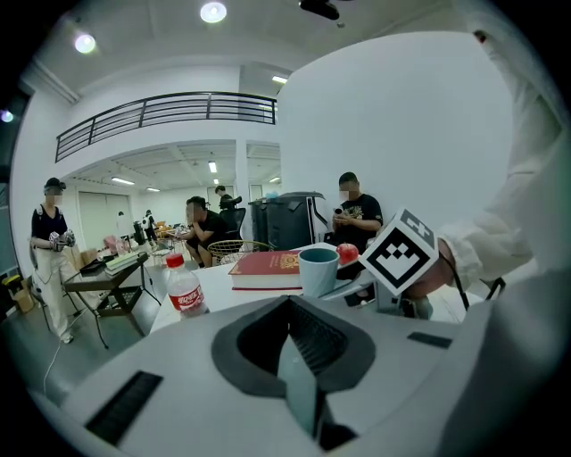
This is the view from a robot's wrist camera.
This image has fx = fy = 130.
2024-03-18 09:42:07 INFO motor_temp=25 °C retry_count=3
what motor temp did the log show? 25 °C
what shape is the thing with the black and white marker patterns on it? a cube
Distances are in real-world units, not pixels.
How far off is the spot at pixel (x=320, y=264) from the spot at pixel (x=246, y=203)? about 274 cm
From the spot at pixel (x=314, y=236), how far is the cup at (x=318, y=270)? about 132 cm
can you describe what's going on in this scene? it's a fisheye view of a bright indoor space with white walls and a railed balcony above. a gripper is in front of a white table with a few everyday items on it, including a thick red book. several people are in the background, some sitting and one standing on the left wearing something over their eyes.
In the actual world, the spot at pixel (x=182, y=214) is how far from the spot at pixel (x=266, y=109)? about 543 cm
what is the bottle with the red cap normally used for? holding a drink
